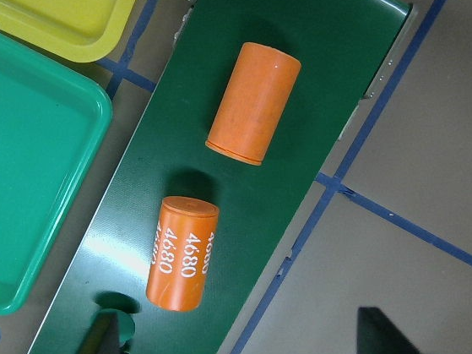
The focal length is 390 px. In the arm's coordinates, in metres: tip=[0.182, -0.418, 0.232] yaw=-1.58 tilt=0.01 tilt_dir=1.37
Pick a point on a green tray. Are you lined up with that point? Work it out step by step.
Green tray: at (21, 122)
Spot straight below the gripper: (222, 223)
Error right in the image ≈ -0.191 m
Error up in the image ≈ 0.090 m
Image right, in the arm's axes = (cos(yaw), sin(yaw)) = (cos(-1.58), sin(-1.58)) = (-0.009, -1.000)
Image up, in the arm's axes = (-sin(yaw), cos(yaw)) = (1.000, -0.009)
Move = error right × image right + error up × image up = -0.191 × (-0.009, -1.000) + 0.090 × (1.000, -0.009) = (0.092, 0.190) m
Goal = tip + move = (0.182, -0.418) + (0.092, 0.190) = (0.274, -0.228) m
Length of the move = √(0.092² + 0.190²) = 0.211 m
Lined up (within 0.02 m)? 0.211 ≥ 0.02, so no
